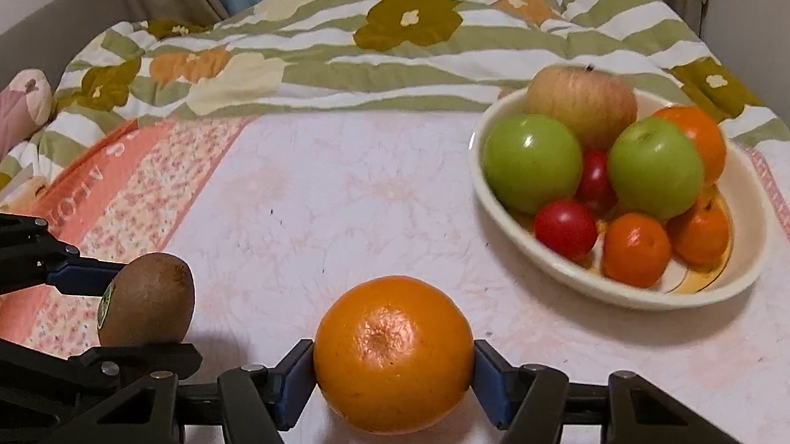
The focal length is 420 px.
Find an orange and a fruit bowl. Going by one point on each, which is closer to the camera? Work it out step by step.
Orange: at (394, 345), depth ≈ 12.0 cm
Fruit bowl: at (732, 267), depth ≈ 17.4 cm
Comparison: 12.0 < 17.4
Closer: orange
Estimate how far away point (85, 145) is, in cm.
75.2
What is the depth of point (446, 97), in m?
0.649
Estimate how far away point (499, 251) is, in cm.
22.4
